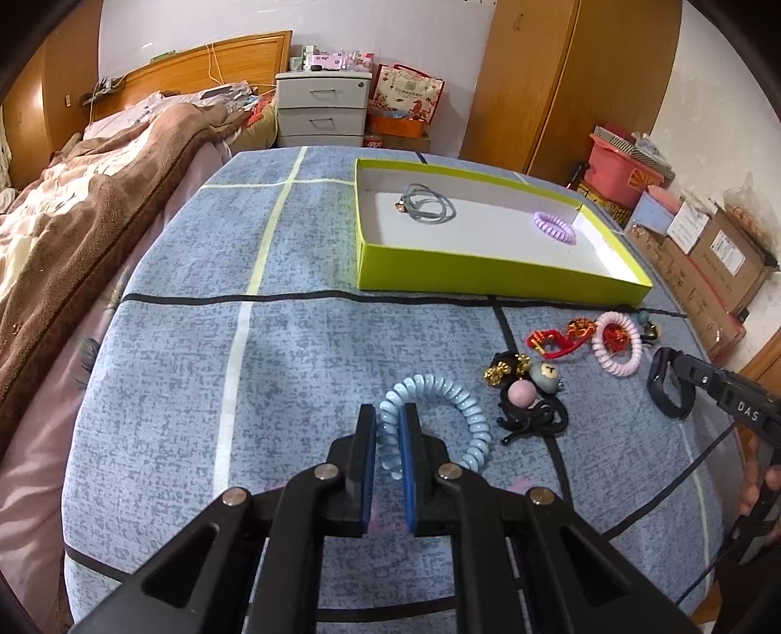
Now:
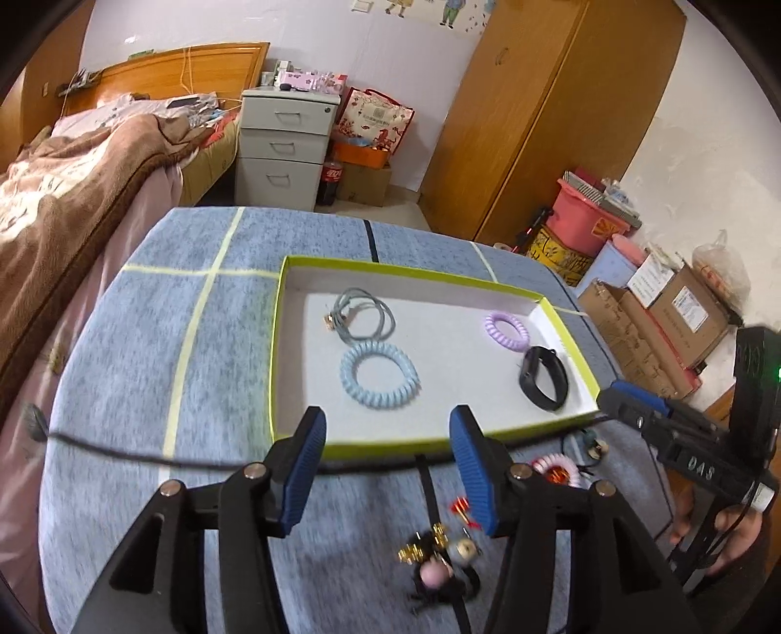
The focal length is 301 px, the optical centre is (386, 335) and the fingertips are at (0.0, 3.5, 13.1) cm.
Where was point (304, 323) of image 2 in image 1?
[377, 208]
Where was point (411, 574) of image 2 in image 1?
[497, 399]
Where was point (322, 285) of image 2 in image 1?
[389, 186]
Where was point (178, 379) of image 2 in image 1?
[264, 242]
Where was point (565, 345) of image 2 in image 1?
[607, 242]
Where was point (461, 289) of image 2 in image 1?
[508, 192]
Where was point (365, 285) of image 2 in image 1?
[427, 183]
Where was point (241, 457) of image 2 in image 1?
[328, 287]
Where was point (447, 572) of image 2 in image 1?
[534, 392]
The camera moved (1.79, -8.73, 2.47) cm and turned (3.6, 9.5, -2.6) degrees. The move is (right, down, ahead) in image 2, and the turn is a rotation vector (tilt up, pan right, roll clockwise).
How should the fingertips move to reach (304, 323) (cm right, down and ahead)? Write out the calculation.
Match in image 1: (377, 208)
Lens distortion: too large to triangulate
Depth by eye: about 22.2 cm
Right of the camera: about -6.2 cm
Down from the camera: about -0.9 cm
From the fingertips = (right, down, depth) - fingertips = (-6.2, -0.9, 22.2) - (0.0, 3.5, 13.1) = (-6.2, -4.4, 9.1) cm
Would closing now pinch that exact spot? no
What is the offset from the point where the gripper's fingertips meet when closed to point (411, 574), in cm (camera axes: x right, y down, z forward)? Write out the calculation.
Match in image 1: (497, 399)
Lens distortion: too large to triangulate
Depth by eye: about 12.6 cm
Right of the camera: about 1.4 cm
Down from the camera: about 13.1 cm
From the fingertips = (right, down, depth) - fingertips = (1.4, 13.1, 12.6) - (0.0, 3.5, 13.1) = (1.4, 9.6, -0.5) cm
Would closing now pinch that exact spot? no
